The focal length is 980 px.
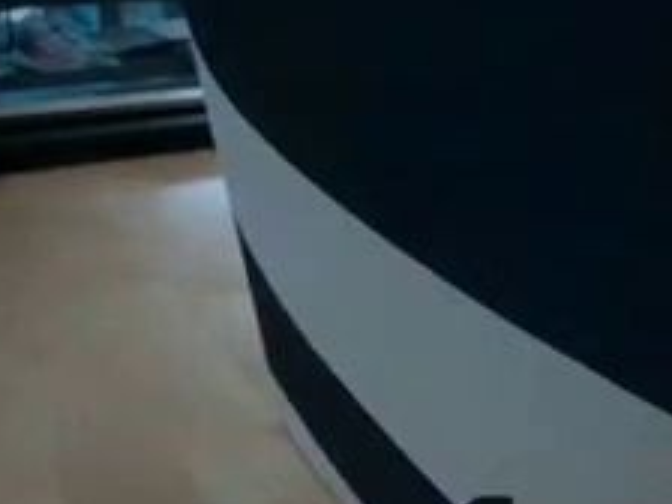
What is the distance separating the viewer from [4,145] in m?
0.715

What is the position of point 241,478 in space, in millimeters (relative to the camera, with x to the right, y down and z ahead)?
(-35, 86, 376)

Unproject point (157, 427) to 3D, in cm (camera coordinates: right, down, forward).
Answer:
(-7.0, 7.2, 41.2)

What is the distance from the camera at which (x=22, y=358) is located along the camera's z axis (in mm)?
470

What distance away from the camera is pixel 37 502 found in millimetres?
367

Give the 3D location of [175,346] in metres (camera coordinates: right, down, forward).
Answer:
(-0.073, 0.045, 0.480)

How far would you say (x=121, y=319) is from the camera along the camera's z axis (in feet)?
1.668

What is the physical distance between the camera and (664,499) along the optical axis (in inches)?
5.11

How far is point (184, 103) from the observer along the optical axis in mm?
806

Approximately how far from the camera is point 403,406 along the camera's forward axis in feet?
0.746

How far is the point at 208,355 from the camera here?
0.470 meters

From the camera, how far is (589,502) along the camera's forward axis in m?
0.152
